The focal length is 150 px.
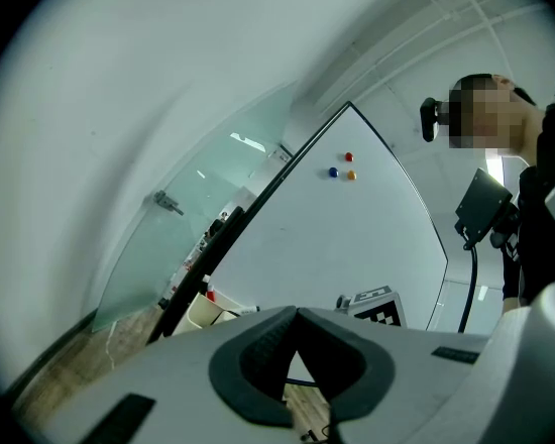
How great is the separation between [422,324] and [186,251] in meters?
1.863

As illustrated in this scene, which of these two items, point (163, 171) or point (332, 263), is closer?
point (332, 263)

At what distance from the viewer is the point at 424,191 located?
2.179 m

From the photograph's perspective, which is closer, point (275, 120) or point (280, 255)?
point (280, 255)

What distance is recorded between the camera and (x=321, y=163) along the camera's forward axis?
38.2 cm

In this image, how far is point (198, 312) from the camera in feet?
0.713

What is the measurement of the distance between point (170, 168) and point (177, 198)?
202 mm

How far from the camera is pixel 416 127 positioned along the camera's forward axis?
149.6 centimetres

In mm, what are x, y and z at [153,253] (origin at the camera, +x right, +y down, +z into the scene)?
(-821, 197, 861)

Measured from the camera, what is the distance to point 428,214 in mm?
561

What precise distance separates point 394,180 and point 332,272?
442mm

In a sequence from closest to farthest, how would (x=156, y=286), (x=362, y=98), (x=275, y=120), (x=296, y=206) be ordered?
(x=296, y=206)
(x=156, y=286)
(x=275, y=120)
(x=362, y=98)

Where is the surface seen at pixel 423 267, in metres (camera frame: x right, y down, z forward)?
(0.683, 0.211, 0.511)

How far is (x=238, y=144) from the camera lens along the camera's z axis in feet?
3.618

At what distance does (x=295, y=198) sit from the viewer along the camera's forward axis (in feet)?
1.148

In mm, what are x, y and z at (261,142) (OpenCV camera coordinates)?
(-166, -792, 1442)

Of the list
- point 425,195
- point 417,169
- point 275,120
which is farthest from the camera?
point 425,195

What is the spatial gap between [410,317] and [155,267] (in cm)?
158.3

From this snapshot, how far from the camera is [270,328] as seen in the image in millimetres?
75

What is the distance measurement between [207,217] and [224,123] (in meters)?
0.856

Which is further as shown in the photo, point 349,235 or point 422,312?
point 422,312

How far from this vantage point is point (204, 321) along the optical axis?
0.719 ft

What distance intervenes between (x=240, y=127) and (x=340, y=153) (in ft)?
2.796
